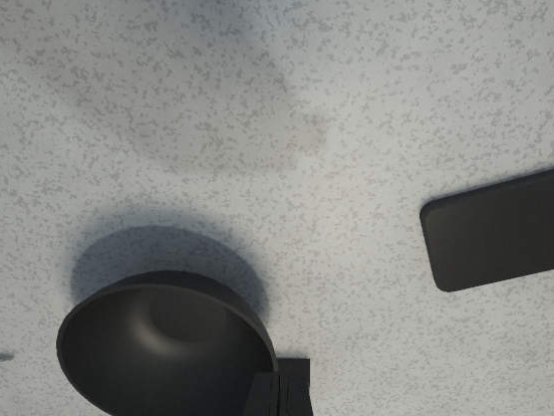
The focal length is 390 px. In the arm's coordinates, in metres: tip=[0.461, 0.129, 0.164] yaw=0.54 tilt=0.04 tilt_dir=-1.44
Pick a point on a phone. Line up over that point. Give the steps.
Phone: pixel (526, 224)
Spot straight below the gripper: (294, 191)
Error right in the image ~ 0.142 m
Error up in the image ~ -0.021 m
Image right, in the arm's axes = (cos(yaw), sin(yaw)) = (cos(0.54), sin(0.54)) = (0.858, 0.514)
Image up, in the arm's axes = (-sin(yaw), cos(yaw)) = (-0.514, 0.858)
Move = error right * image right + error up * image up = 0.142 * (0.858, 0.514) + (-0.021) * (-0.514, 0.858) = (0.133, 0.055) m
New position = tip + move = (0.461, 0.129) + (0.133, 0.055) = (0.594, 0.184) m
Length of the move = sqrt(0.133**2 + 0.055**2) = 0.144 m
Lined up already (within 0.02 m)? 0.144 >= 0.02, so no
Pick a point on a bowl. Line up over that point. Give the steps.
Bowl: pixel (165, 347)
Spot straight below the gripper: (294, 191)
Error right in the image ~ -0.103 m
Error up in the image ~ -0.132 m
Image right, in the arm's axes = (cos(yaw), sin(yaw)) = (cos(0.54), sin(0.54)) = (0.858, 0.514)
Image up, in the arm's axes = (-sin(yaw), cos(yaw)) = (-0.514, 0.858)
Move = error right * image right + error up * image up = -0.103 * (0.858, 0.514) + (-0.132) * (-0.514, 0.858) = (-0.021, -0.166) m
New position = tip + move = (0.461, 0.129) + (-0.021, -0.166) = (0.440, -0.037) m
Length of the move = sqrt((-0.021)**2 + (-0.166)**2) = 0.167 m
Lined up already (within 0.02 m)? 0.167 >= 0.02, so no
